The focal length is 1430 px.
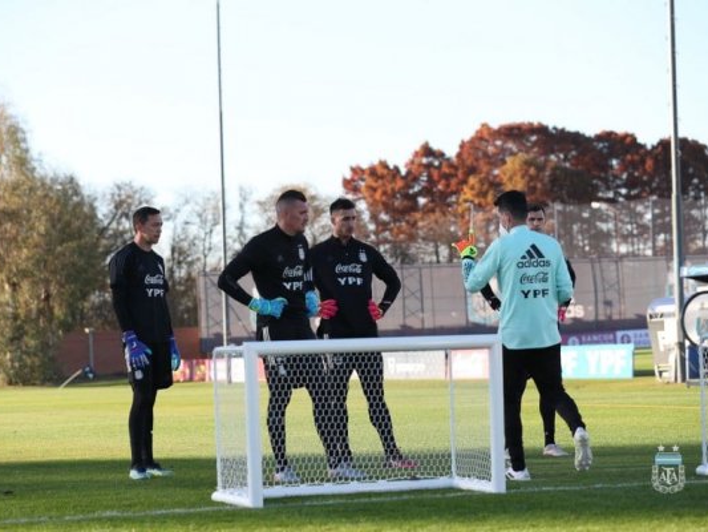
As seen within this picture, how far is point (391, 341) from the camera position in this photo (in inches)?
386

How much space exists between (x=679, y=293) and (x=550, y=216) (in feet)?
127

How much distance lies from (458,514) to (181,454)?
689cm

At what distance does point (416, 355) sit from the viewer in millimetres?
43585

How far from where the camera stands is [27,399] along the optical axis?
1596 inches

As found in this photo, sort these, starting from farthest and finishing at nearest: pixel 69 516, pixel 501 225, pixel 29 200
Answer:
pixel 29 200 → pixel 501 225 → pixel 69 516

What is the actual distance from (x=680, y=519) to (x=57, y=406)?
26503 mm

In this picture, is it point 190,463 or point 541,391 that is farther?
point 190,463

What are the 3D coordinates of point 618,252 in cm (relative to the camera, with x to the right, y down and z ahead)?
(1226, -65, 6663)

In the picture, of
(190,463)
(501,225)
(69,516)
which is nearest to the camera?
(69,516)

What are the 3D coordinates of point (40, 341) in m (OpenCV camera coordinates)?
(-13.30, 3.18, 60.67)

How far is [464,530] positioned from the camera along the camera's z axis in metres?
8.22

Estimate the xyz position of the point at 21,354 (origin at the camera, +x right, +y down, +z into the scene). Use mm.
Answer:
(-13954, 3712, 60105)

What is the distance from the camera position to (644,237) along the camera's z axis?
216ft

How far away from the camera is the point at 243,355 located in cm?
962

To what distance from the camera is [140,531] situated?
27.9ft

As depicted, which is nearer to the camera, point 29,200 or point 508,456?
point 508,456

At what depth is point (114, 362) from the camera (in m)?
71.1

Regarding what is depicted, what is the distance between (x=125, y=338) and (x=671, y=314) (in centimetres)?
2287

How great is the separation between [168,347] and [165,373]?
230mm

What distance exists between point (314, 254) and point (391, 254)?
2533 inches

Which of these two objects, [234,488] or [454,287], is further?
[454,287]

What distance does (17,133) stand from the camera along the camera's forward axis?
62.3 metres
